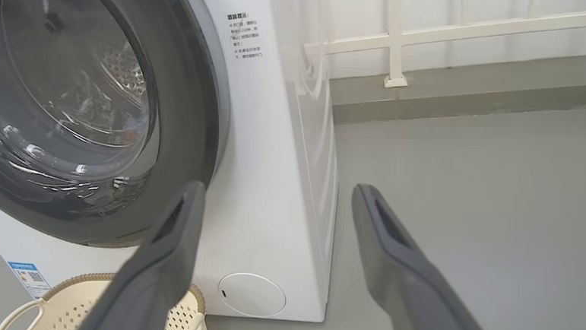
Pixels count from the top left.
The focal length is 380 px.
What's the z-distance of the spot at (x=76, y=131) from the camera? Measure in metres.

~0.508m

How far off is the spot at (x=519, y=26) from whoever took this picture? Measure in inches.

~41.5in

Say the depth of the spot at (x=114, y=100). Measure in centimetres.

~45.9cm

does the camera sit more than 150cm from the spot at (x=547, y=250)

no

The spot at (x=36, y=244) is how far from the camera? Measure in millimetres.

~593mm

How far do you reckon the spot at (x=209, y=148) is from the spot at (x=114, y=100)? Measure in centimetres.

~17.3cm

